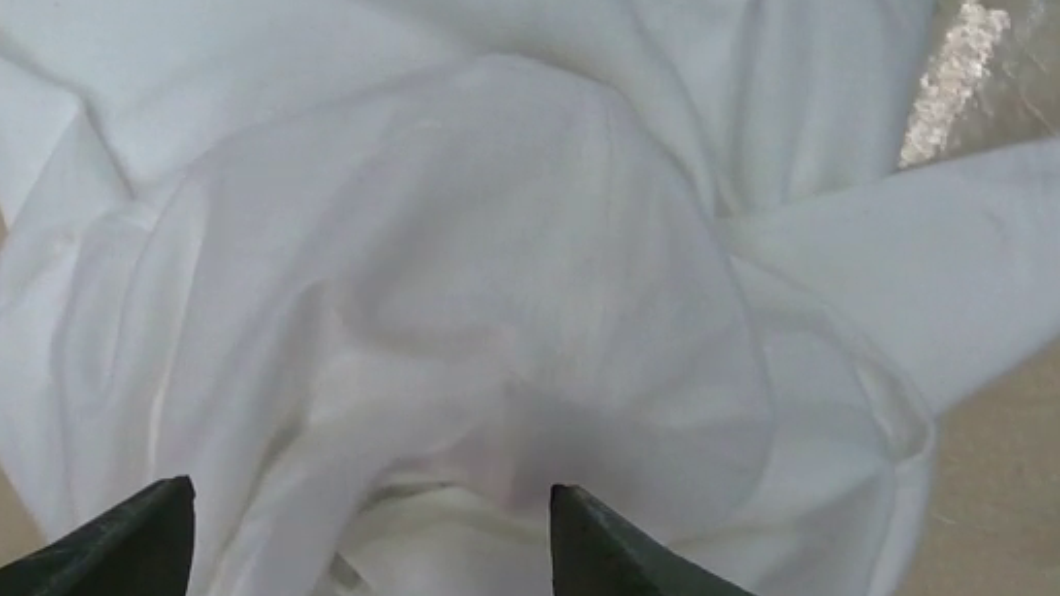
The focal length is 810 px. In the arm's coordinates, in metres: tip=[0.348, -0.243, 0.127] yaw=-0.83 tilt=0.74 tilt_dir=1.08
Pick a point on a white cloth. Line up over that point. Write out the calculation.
White cloth: pixel (434, 192)
Where the gripper would land: (433, 438)
Error right in the image ~ -0.002 m
Error up in the image ~ 0.059 m
Image right, in the arm's axes = (cos(yaw), sin(yaw)) = (cos(-0.83), sin(-0.83)) = (0.675, -0.738)
Image up, in the arm's axes = (-sin(yaw), cos(yaw)) = (0.738, 0.675)
Move = error right * image right + error up * image up = -0.002 * (0.675, -0.738) + 0.059 * (0.738, 0.675) = (0.042, 0.041) m
Target = tip + move = (0.348, -0.243) + (0.042, 0.041) = (0.390, -0.202) m
Distance to move = sqrt(0.042**2 + 0.041**2) = 0.059 m
Lined up already (within 0.02 m)? 0.059 >= 0.02, so no
